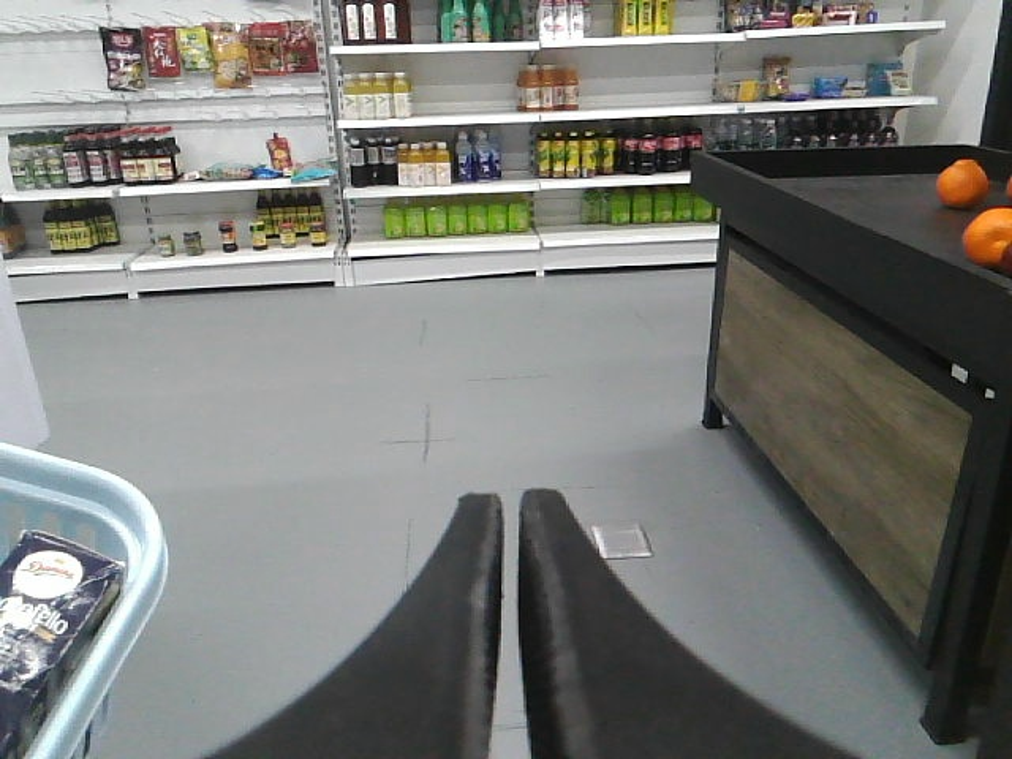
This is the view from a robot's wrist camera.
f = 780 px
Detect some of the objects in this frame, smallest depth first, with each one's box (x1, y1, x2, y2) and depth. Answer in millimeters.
black snack package: [0, 531, 123, 759], 307 mm
light blue plastic basket: [0, 443, 168, 759], 360 mm
orange fruit: [963, 207, 1012, 274], 1159 mm
orange fruit: [936, 158, 990, 209], 1543 mm
hanging snack bag: [100, 27, 145, 92], 3518 mm
hanging snack bag: [142, 27, 182, 77], 3543 mm
hanging snack bag: [176, 25, 213, 73], 3557 mm
hanging snack bag: [207, 22, 251, 89], 3563 mm
hanging snack bag: [248, 22, 289, 76], 3589 mm
hanging snack bag: [286, 21, 319, 73], 3612 mm
white store shelf: [343, 176, 539, 199], 3662 mm
white store shelf: [346, 231, 541, 259], 3714 mm
white store shelf: [538, 223, 719, 248], 3780 mm
green bottle: [508, 196, 530, 232], 3787 mm
green bottle: [446, 199, 468, 236], 3795 mm
green bottle: [609, 188, 631, 225], 3848 mm
green bottle: [632, 187, 653, 225], 3861 mm

